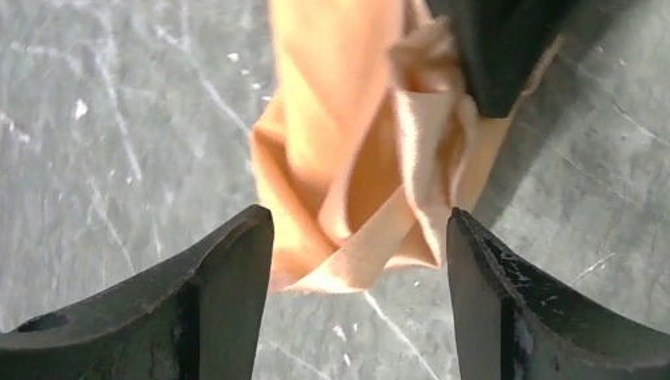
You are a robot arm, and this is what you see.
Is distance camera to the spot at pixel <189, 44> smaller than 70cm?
yep
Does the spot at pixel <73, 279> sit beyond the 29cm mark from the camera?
yep
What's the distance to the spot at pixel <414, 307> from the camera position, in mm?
250
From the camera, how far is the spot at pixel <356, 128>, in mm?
225
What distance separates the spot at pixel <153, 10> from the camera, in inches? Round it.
13
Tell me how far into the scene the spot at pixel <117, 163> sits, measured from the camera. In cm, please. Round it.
36
